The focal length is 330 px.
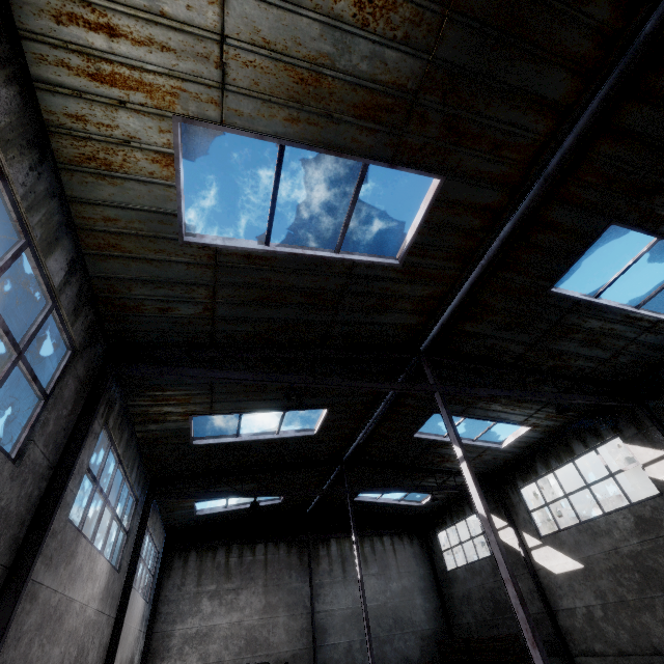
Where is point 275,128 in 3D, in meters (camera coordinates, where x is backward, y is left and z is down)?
(-4.87, 0.83, -2.99)

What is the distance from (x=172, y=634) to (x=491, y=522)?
17.7 m

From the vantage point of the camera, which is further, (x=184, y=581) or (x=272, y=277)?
(x=184, y=581)

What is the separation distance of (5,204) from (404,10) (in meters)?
5.42

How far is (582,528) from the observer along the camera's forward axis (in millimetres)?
12680

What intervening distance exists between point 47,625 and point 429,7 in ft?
36.9

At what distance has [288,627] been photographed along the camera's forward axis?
56.2ft

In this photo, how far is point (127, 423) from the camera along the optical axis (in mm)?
9117

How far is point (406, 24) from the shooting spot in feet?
14.1

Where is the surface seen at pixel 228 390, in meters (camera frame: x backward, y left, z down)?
(-9.49, 2.95, 1.68)

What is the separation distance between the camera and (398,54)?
4531 millimetres

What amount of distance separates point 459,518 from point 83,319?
68.6ft

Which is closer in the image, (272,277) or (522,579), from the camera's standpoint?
(272,277)

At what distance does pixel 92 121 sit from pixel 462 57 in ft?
16.8

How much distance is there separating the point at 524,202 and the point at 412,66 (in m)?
3.66

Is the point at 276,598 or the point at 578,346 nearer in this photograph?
the point at 578,346

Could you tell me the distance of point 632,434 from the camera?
37.5 ft

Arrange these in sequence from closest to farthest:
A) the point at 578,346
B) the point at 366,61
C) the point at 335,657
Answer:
the point at 366,61
the point at 578,346
the point at 335,657

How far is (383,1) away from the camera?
13.5 ft

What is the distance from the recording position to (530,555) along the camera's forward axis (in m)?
14.6

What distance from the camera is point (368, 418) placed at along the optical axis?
12836mm

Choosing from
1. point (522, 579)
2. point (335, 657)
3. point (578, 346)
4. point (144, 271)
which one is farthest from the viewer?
point (335, 657)

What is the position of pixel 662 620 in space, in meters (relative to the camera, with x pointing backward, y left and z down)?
(-10.17, -10.12, 8.85)
